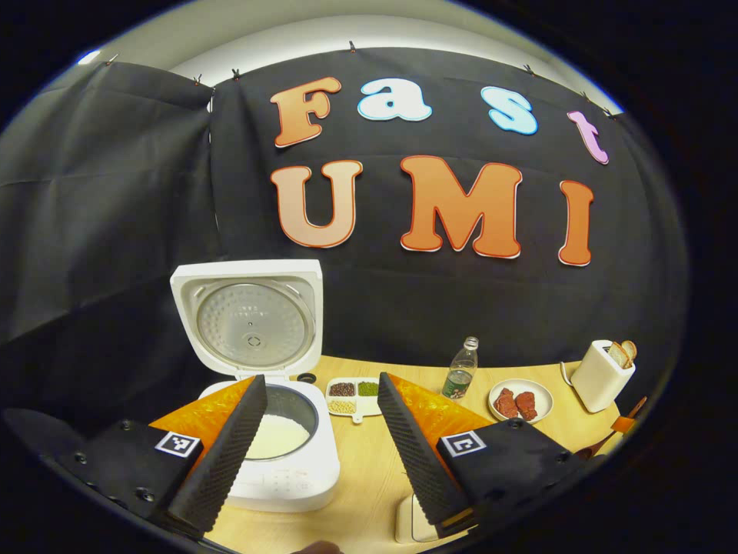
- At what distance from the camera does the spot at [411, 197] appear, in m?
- It's 0.67 m away.
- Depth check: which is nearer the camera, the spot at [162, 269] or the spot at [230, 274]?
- The closer one is the spot at [230, 274].
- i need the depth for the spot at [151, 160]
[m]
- I'd say 0.47 m.
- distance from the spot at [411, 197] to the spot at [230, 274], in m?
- Just about 0.55 m.
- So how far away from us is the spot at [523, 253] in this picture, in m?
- Somewhere near 0.61 m.
